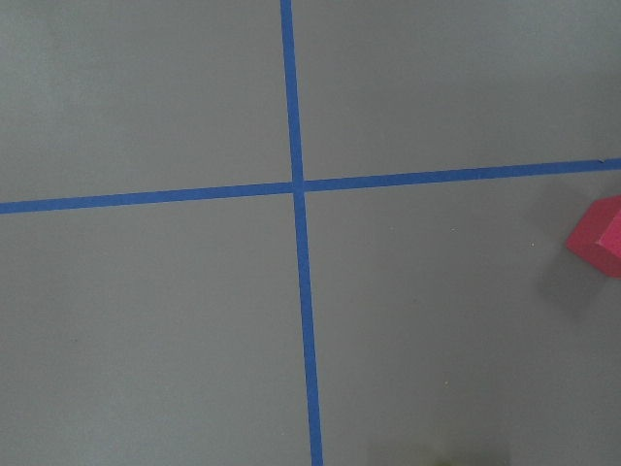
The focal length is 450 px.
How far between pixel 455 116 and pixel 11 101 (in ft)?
1.324

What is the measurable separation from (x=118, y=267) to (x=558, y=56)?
435mm

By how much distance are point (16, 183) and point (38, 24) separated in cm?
14.8

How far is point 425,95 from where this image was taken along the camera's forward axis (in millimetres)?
401

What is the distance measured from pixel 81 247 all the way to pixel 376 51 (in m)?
0.318

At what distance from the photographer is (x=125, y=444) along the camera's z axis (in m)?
0.399

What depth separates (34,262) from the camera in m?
0.406

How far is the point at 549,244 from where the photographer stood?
39.5 centimetres

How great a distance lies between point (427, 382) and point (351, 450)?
0.292 feet

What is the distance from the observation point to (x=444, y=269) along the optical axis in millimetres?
397

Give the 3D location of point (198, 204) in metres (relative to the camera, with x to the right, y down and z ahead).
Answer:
(-0.100, -0.027, 0.403)

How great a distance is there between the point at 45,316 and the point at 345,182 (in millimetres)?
296

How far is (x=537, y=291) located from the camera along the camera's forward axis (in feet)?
1.293

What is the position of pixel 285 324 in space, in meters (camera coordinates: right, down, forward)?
(-0.022, 0.079, 0.398)

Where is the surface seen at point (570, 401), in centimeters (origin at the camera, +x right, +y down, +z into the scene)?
(22.6, 14.5, 39.1)

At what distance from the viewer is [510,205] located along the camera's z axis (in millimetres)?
397

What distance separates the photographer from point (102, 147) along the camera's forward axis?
407 mm

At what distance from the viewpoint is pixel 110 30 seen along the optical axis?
16.15 inches
